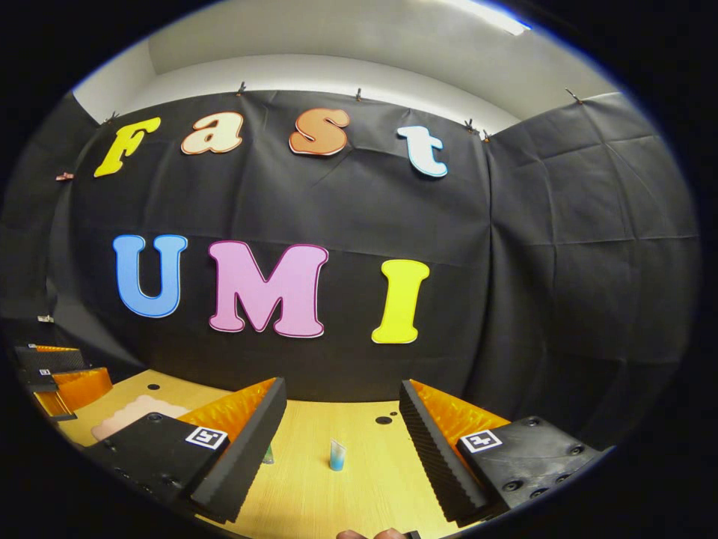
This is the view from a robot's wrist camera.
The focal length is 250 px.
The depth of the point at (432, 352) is 78 cm.
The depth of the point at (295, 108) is 69 cm.
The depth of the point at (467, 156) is 85 cm.
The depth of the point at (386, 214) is 74 cm.
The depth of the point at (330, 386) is 72 cm.
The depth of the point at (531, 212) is 69 cm.
